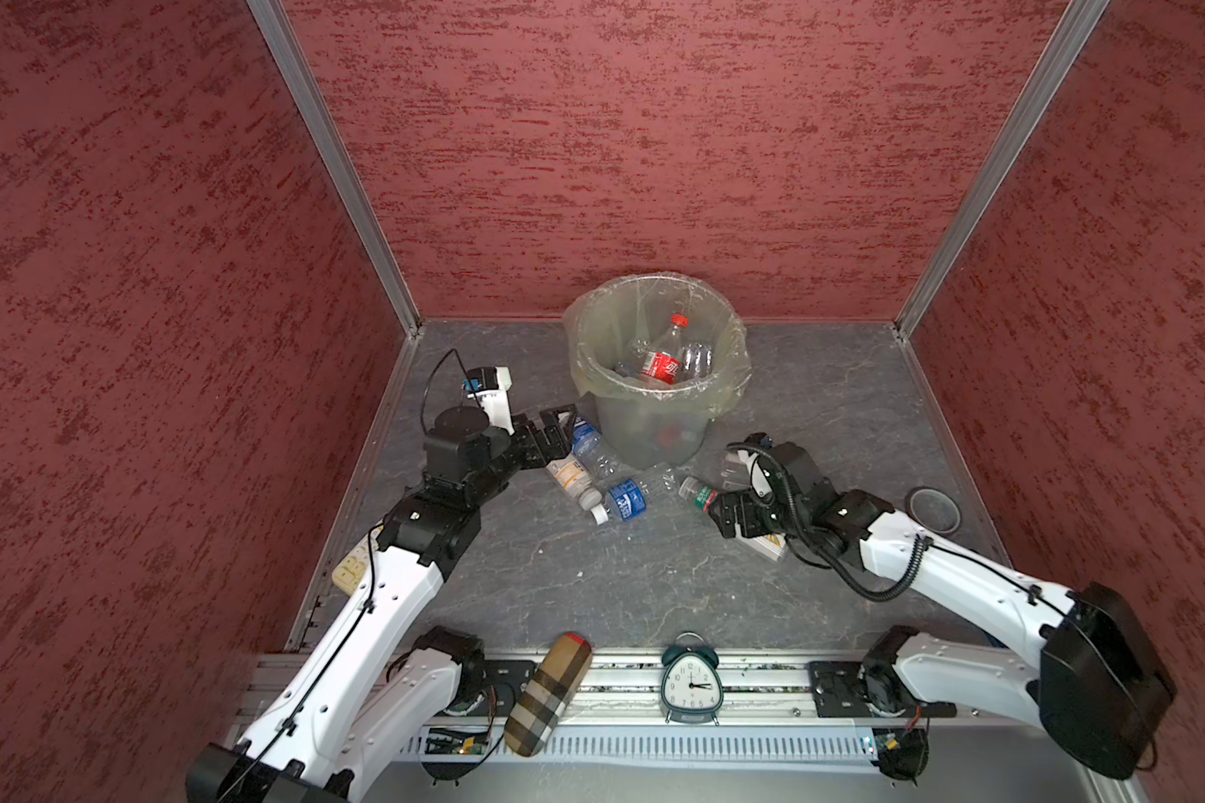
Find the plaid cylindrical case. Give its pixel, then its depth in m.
(540, 705), 0.711 m
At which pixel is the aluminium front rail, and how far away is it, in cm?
(609, 687), 77.0 cm
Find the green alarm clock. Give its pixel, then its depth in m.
(691, 685), 0.728 m
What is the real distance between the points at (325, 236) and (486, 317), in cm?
40.1
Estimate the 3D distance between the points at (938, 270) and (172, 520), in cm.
138.0
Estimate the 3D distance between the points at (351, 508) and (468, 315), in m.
0.501
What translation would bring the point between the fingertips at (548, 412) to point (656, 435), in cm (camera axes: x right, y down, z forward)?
16.6, 5.5, 18.0
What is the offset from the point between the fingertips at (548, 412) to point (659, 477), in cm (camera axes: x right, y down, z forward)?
17.1, 12.7, 15.6
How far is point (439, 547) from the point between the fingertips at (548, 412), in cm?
28.1
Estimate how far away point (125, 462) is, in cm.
57.4
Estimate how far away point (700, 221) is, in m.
1.048
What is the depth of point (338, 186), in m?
0.969
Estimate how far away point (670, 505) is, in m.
0.948
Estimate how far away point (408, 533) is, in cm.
52.8
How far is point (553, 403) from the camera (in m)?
1.094
